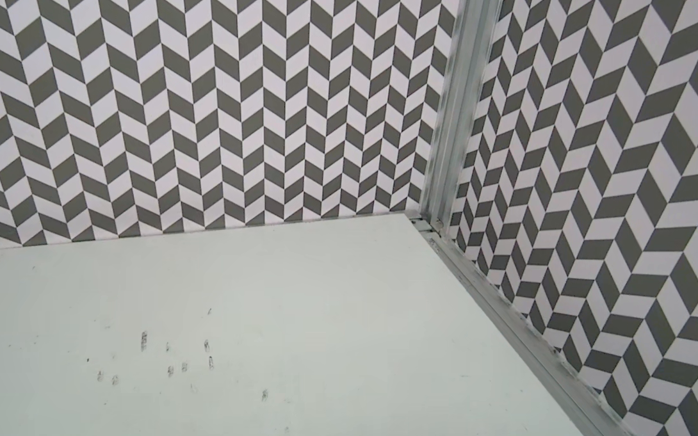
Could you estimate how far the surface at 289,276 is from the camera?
45.2 cm
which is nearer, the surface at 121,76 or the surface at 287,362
The surface at 287,362
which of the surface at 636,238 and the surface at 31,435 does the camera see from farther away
The surface at 636,238
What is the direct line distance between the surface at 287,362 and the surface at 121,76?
31.8 cm
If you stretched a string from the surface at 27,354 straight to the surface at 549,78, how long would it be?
52.8 cm
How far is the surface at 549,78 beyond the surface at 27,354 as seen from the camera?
14.4 cm
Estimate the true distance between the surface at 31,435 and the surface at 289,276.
25.8 cm
